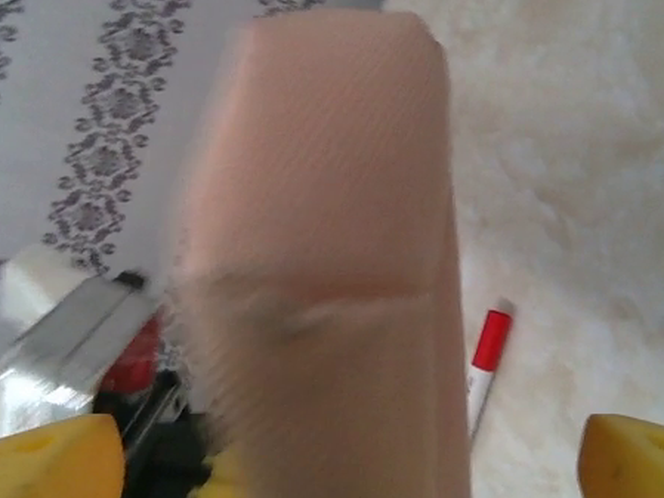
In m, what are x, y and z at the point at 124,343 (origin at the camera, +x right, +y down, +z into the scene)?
(-0.054, 0.025, 0.154)

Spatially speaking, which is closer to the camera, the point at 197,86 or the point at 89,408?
the point at 89,408

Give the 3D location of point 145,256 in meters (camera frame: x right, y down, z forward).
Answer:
(-0.199, 0.008, 0.630)

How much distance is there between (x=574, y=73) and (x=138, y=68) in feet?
1.307

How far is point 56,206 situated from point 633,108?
1.661ft

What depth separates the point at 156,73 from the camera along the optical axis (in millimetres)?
568

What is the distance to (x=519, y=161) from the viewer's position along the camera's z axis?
1.308ft

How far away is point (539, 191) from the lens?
380 mm

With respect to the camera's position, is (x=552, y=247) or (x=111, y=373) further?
(x=552, y=247)

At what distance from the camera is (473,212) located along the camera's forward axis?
42.7 cm

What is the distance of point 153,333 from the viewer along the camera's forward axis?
17.7 cm

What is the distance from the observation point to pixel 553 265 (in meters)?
0.361

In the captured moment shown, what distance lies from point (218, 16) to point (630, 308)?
0.464 m

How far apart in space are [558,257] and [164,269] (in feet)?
1.419

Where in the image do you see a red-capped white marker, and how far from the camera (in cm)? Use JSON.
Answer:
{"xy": [487, 359], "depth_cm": 37.8}

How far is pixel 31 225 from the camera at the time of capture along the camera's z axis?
1.856ft

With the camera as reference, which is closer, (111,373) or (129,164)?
(111,373)

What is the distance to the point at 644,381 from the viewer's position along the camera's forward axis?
302 mm
